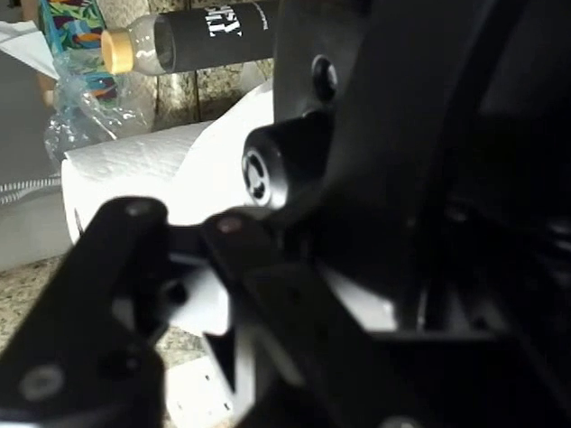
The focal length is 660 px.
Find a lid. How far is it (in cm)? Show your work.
Location: (115, 37)
Edge pixels: (117, 29), (117, 73)
Size in pixels = 73 - 29 = 44 px
Real size ≈ 4.8 cm
Distance from the camera = focal length · real size / size in pixels = 660 · 4.8 / 44 = 72.0 cm
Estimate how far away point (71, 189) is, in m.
0.777
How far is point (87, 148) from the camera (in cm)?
78.3
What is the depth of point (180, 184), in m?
0.674
